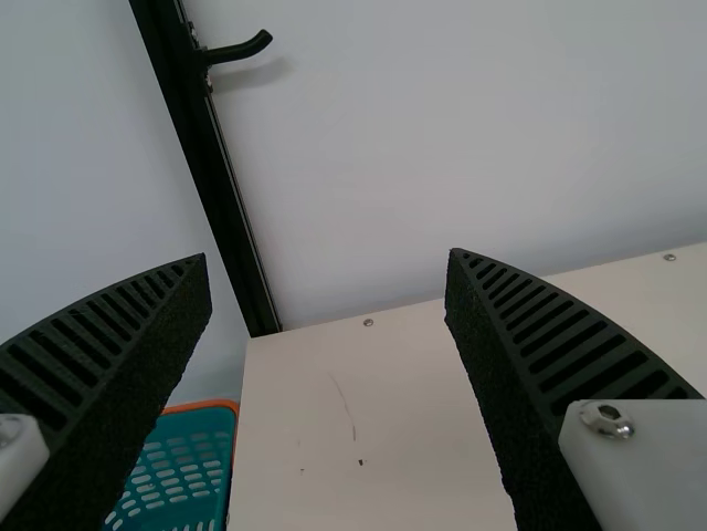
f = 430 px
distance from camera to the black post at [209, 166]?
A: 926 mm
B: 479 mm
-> B
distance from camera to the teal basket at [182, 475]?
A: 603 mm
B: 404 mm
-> A
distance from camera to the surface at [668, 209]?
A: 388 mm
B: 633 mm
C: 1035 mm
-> B
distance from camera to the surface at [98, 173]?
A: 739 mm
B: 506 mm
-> B
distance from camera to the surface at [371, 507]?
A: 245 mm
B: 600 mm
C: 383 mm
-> C
